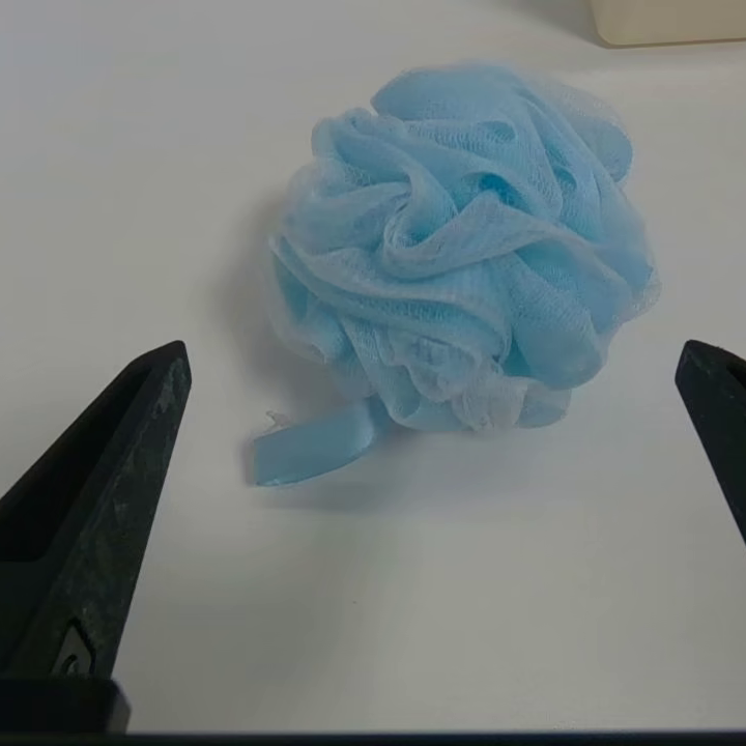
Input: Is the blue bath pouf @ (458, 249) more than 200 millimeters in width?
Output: no
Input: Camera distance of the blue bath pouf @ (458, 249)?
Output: Approximately 7.2 inches.
